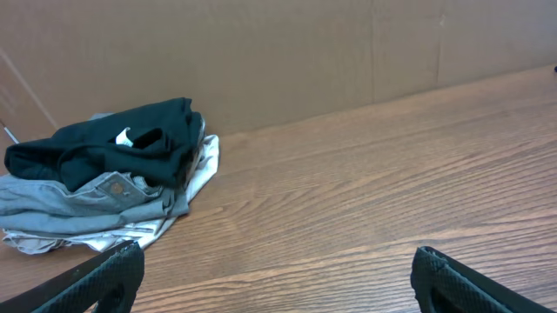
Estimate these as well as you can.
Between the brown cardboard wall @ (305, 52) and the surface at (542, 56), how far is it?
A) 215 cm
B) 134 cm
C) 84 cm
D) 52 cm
D)
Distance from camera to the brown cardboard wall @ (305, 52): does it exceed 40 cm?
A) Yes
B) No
A)
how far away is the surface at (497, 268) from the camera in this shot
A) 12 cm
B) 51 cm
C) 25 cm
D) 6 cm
C)
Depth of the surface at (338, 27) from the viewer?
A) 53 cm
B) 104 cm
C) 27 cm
A)
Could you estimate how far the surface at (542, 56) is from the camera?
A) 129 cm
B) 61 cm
B)
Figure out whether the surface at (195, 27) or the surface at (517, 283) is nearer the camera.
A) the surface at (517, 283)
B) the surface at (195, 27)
A)
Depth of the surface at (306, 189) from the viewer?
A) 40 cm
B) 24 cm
A)
